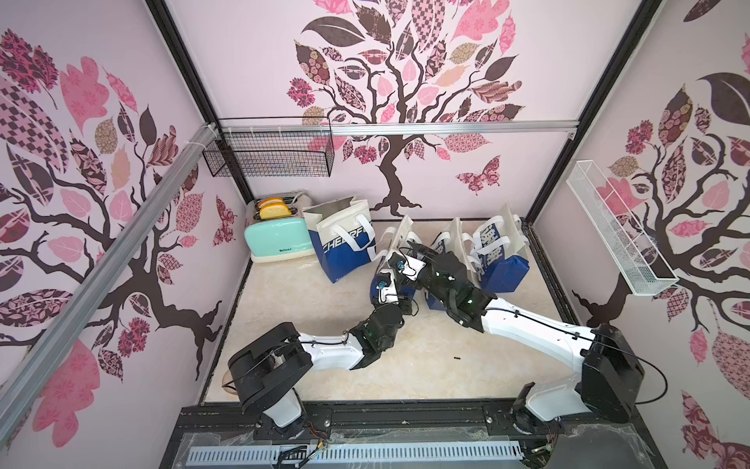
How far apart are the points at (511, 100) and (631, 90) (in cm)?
31.0
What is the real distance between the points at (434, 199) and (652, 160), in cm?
67.6
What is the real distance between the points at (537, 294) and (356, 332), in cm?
70.0
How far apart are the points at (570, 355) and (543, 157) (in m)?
0.847
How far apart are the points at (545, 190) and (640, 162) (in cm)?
38.1
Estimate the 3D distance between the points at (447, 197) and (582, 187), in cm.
47.0
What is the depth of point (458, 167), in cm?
109.0
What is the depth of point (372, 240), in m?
0.959
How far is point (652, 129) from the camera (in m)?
0.711
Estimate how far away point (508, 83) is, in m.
0.860
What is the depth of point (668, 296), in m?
0.676
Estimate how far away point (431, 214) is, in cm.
121.9
